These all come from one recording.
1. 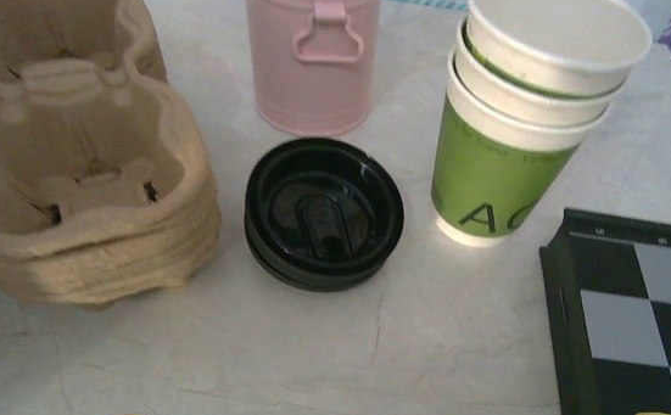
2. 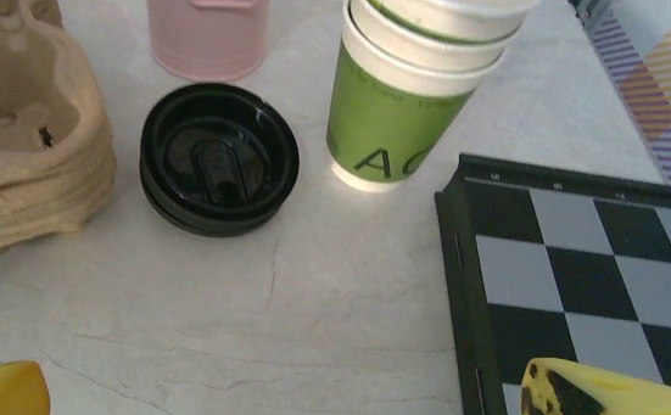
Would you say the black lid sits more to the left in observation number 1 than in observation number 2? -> No.
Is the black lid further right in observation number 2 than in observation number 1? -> No.
